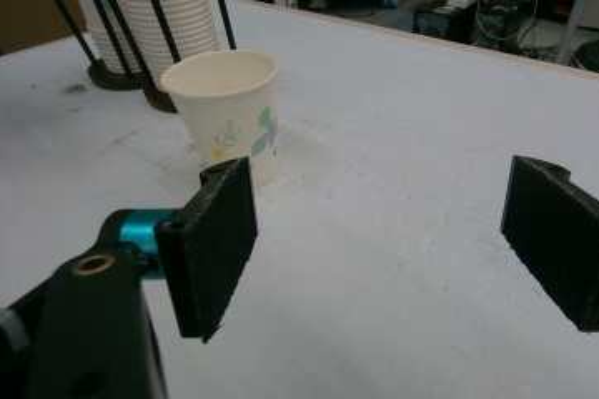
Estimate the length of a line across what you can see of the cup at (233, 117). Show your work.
True size ≈ 5.8 cm
Edges: (184, 119), (277, 117)
Apparent size = sqrt((277 - 184)^2 + (119 - 117)^2) = 93 px
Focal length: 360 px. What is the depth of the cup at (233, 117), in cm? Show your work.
Distance = focal length * true size / apparent size = 360 * 5.8 / 93 = 22.5 cm
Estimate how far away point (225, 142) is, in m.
0.23
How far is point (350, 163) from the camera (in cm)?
28.8
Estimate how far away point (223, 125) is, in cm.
22.3
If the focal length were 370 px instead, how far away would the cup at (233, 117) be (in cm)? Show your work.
Distance = focal length * true size / apparent size = 370 * 5.8 / 93 = 23.1 cm
